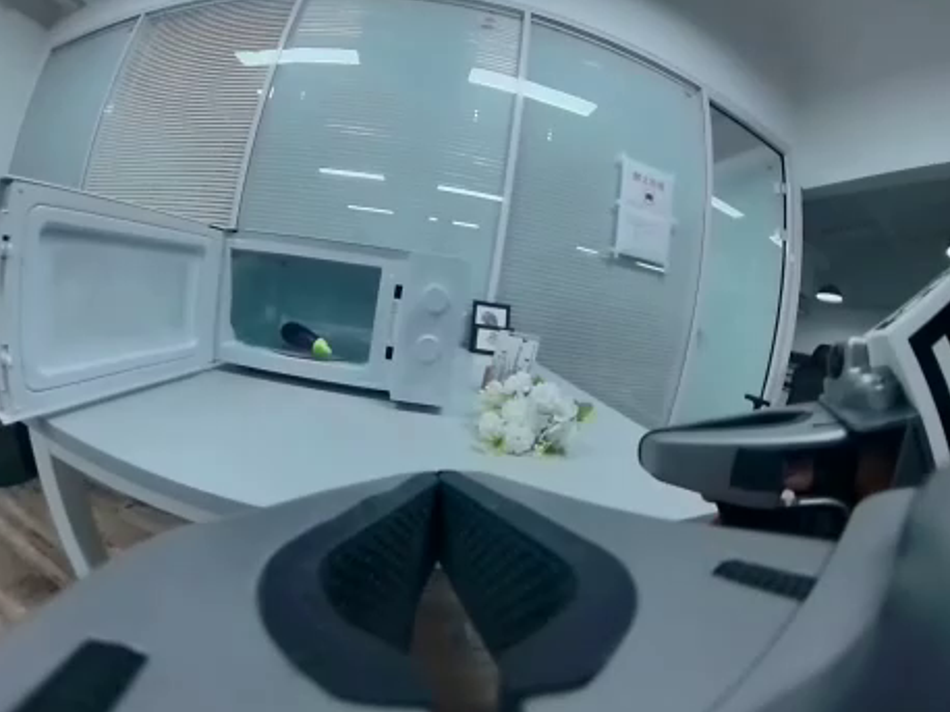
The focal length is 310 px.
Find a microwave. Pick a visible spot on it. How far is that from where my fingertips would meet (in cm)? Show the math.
Where the fingertips would meet: at (454, 466), depth ≈ 11.0 cm
Microwave: at (411, 329), depth ≈ 47.7 cm
Ahead = object depth - fingertip depth = 47.7 - 11.0 = 36.7 cm
Right of the fingertips ≈ -4.1 cm
Down from the fingertips ≈ -4.3 cm
Distance = √(ahead² + right² + down²) = √(36.7² + (-4.1)² + (-4.3)²) = 37.2 cm
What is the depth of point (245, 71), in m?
1.051
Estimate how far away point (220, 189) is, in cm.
110.0
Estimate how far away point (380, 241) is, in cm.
117.0
